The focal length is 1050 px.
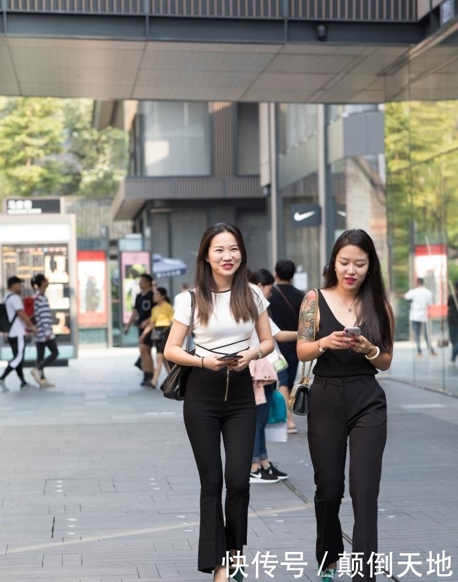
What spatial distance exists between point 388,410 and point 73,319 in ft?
35.0

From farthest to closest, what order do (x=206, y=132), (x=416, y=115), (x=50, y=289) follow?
(x=206, y=132)
(x=50, y=289)
(x=416, y=115)

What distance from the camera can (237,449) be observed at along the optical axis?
5.05 m

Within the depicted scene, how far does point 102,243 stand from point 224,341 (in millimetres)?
23740

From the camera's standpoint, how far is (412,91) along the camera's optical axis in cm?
1535

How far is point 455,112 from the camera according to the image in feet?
44.9

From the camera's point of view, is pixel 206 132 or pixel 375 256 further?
pixel 206 132

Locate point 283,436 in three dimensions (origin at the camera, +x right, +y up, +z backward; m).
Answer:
(0.43, -1.15, -8.30)

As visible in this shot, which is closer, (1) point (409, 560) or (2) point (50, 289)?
(1) point (409, 560)

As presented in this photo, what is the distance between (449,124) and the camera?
13953 mm

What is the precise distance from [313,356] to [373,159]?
1835 centimetres

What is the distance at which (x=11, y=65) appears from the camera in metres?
14.3

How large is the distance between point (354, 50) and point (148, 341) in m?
6.06

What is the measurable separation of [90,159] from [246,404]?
2162 inches

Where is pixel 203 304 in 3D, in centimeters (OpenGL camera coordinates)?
(-13, -6, -511)

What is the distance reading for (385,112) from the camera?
16.8 m

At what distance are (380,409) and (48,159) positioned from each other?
49.4m

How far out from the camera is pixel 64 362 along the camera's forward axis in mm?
22234

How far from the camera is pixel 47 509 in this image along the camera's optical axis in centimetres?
732

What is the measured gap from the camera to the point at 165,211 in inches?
1436

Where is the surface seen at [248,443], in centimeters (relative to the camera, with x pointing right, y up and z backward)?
(10, -74, -507)

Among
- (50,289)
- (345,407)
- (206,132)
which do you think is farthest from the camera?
(206,132)
